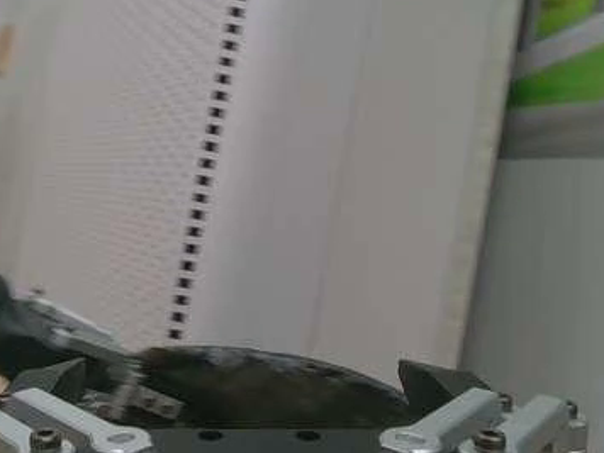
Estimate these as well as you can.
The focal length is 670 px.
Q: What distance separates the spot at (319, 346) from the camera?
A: 573 mm.
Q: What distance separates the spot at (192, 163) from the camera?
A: 529 mm.
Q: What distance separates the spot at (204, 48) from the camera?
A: 547 mm.
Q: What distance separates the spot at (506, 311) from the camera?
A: 1055 mm.
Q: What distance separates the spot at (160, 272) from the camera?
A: 540 mm.
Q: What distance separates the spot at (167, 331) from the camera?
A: 517 mm.
